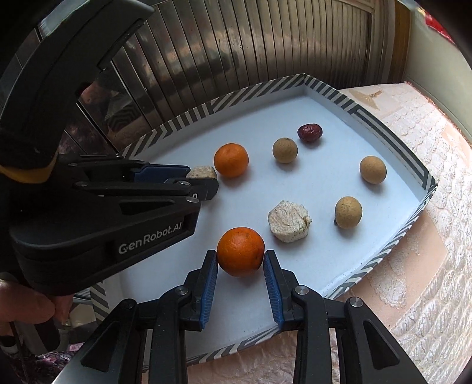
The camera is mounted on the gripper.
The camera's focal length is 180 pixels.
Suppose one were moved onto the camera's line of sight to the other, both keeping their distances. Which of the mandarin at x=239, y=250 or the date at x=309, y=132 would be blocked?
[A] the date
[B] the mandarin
[A]
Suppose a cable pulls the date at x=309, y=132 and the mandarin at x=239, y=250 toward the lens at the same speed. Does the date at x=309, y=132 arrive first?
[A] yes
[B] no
[B]
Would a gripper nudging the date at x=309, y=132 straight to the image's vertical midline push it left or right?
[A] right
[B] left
[B]
